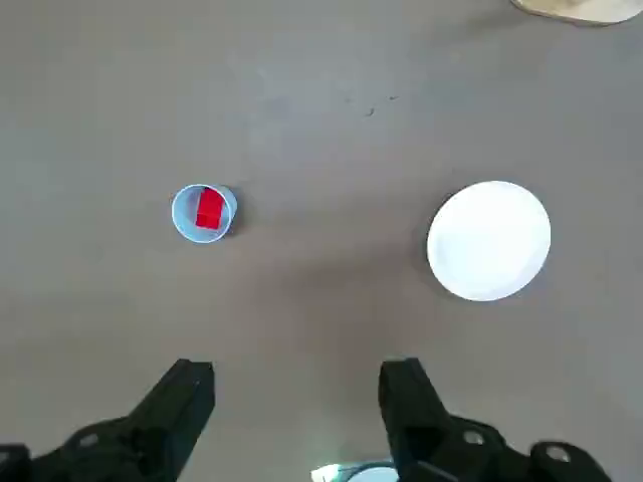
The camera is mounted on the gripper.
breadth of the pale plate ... 18.4 cm
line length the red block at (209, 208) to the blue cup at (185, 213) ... 3.2 cm
